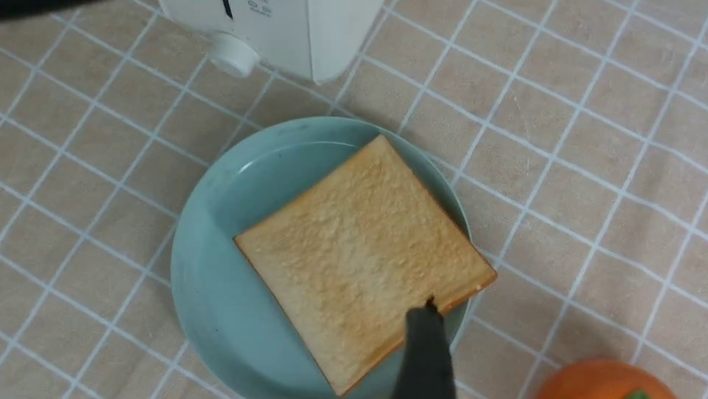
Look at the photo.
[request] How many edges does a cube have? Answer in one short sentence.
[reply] A cube has twelve edges.
[request] Work out how far the plate seen at (209, 285) is from the spot at (47, 111). Give it in meters. Roughly is fine.
[reply] Roughly 0.17 metres in a straight line.
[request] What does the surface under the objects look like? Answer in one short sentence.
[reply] It is a beige or tan surface with a grid of pale lines, like tiles.
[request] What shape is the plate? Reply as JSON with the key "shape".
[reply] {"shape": "round"}
[request] camera to the spot at (316, 188) distance pls
Give it in meters. Roughly is fine.
[reply] It's about 0.41 metres away.
[request] The plate seen at (209, 285) is how far from the camera (meters)? Roughly is fine.
[reply] About 0.43 metres.
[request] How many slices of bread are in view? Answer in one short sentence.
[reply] There is one slice of bread.
[request] distance from camera to the spot at (150, 66) (meters)? Roughly is fine.
[reply] It's about 0.47 metres away.
